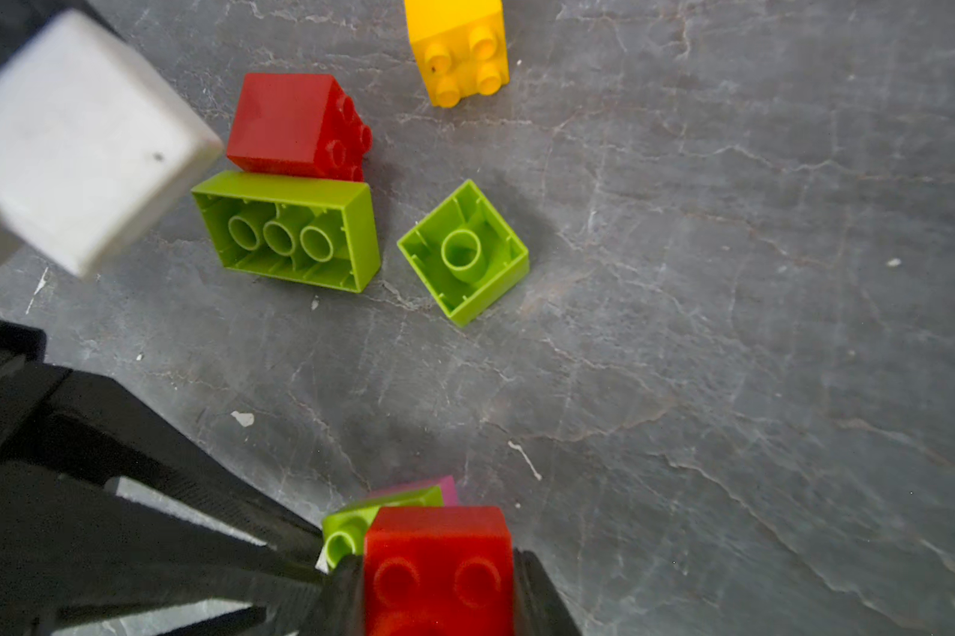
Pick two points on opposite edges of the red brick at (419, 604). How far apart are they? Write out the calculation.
True size ≈ 3.0 cm
Edge pixels: (365, 605), (513, 603)
Size in the image = √((513 - 365)² + (605 - 603)²) = 148 px
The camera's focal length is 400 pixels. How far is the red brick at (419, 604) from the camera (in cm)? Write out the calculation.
Depth = focal length × true size / size in the image = 400 × 3.0 / 148 = 8.1 cm
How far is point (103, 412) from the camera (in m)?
0.10
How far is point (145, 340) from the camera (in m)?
0.19
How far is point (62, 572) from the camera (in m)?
0.07
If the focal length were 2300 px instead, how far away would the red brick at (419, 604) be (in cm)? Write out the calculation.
Depth = focal length × true size / size in the image = 2300 × 3.0 / 148 = 46.6 cm
